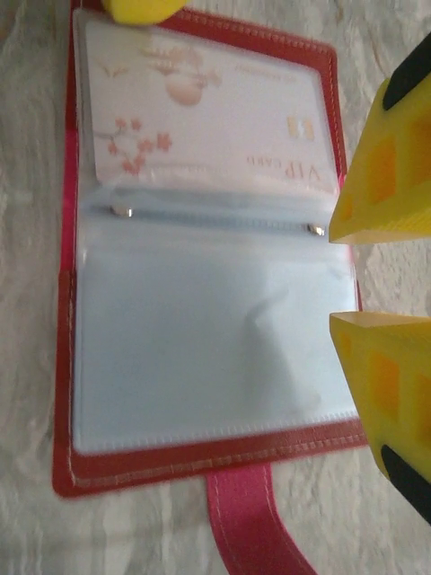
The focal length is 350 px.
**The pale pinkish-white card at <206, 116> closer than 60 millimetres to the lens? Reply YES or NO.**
NO

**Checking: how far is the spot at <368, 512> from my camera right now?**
121 millimetres or so.

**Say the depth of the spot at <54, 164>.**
Around 105 millimetres.

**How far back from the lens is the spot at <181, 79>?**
Roughly 122 millimetres from the viewpoint.

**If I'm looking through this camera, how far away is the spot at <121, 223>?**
It's 109 millimetres away.

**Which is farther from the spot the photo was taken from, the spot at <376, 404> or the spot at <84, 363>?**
The spot at <84, 363>, by depth.

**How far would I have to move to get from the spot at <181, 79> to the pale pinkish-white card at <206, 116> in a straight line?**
Somewhere around 17 millimetres.

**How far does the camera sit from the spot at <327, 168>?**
That's 133 millimetres.

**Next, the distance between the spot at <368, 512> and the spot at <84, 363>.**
109 millimetres or so.

